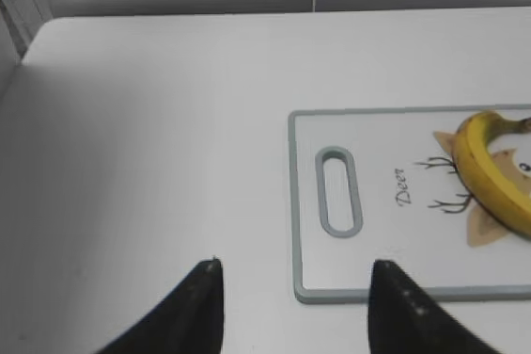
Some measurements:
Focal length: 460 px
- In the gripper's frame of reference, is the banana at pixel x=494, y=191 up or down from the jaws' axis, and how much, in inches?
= 3.7 down
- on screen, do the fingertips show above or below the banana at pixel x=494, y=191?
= below
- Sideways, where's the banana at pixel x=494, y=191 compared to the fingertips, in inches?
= 7.4 right
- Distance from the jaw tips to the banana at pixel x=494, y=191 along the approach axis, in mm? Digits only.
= 297
